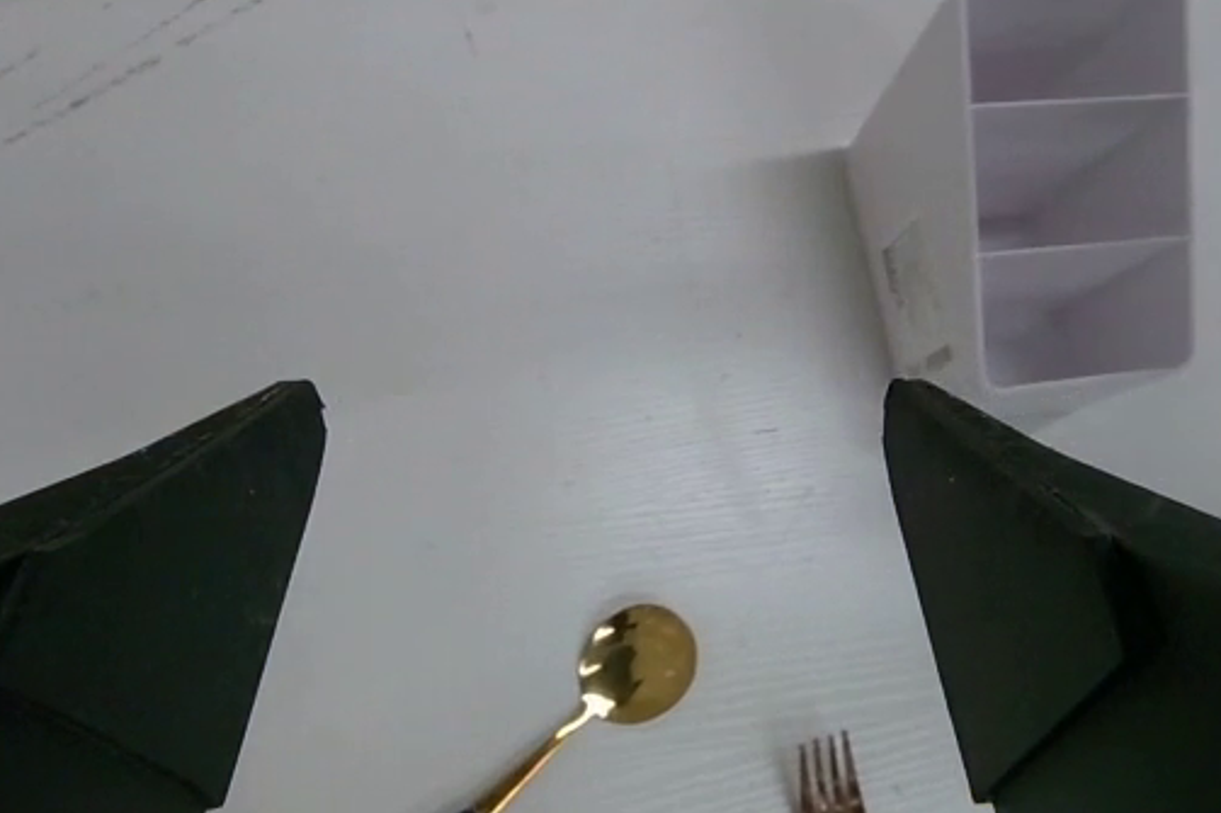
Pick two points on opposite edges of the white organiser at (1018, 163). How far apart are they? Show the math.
Actual size ≈ 13.4 cm
Opposite edges: (856, 192), (1188, 186)
Apparent size = sqrt((1188 - 856)^2 + (192 - 186)^2) = 332 px
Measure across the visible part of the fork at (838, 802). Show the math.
Actual size ≈ 2.4 cm
Opposite edges: (800, 810), (859, 798)
Apparent size = sqrt((859 - 800)^2 + (810 - 798)^2) = 60 px
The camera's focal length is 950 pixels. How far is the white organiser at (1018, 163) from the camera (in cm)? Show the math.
Distance = focal length * actual size / apparent size = 950 * 13.4 / 332 = 38.3 cm
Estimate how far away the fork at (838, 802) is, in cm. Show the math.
Distance = focal length * actual size / apparent size = 950 * 2.4 / 60 = 38.0 cm
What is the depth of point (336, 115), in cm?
43.2
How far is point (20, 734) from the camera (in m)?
0.079
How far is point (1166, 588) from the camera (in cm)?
7.2
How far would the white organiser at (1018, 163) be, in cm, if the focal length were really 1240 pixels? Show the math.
Distance = focal length * actual size / apparent size = 1240 * 13.4 / 332 = 50.0 cm
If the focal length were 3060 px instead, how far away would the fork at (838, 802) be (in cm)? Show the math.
Distance = focal length * actual size / apparent size = 3060 * 2.4 / 60 = 122.4 cm
